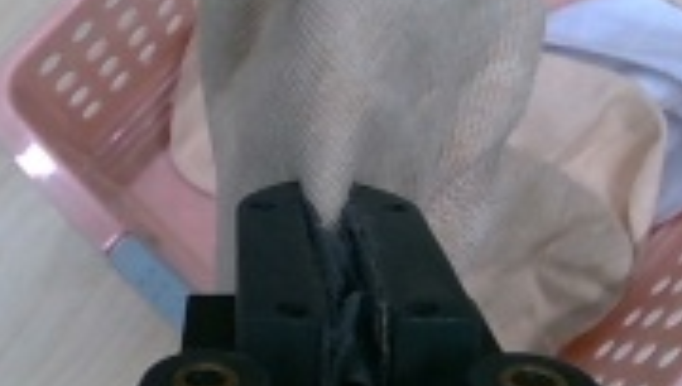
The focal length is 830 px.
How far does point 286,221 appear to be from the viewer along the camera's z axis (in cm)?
10.8

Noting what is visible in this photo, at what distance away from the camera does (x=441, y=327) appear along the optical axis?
0.08m

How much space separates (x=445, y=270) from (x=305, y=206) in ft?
0.11

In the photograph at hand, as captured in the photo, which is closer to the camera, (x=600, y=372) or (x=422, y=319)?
(x=422, y=319)

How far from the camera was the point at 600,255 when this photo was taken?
0.938 ft

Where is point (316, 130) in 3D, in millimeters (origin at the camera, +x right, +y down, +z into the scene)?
(-4, -9, 125)

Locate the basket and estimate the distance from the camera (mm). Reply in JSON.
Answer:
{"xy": [73, 119], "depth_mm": 293}

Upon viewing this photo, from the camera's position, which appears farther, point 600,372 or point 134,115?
point 134,115

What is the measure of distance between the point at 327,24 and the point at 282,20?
1.3cm

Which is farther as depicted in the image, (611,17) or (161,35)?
(611,17)

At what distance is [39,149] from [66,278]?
0.09 metres

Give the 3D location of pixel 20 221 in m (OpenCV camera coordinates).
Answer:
(-0.129, 0.011, 0.317)

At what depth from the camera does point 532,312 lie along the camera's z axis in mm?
295

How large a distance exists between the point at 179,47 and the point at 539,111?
13.9 cm

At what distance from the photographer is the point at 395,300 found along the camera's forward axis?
0.09m

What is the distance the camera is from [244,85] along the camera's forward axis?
14.7 centimetres

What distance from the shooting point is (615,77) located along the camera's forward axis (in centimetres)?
30.3

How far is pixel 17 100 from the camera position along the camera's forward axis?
0.25 meters

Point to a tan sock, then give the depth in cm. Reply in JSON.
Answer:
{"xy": [376, 43], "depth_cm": 12.9}
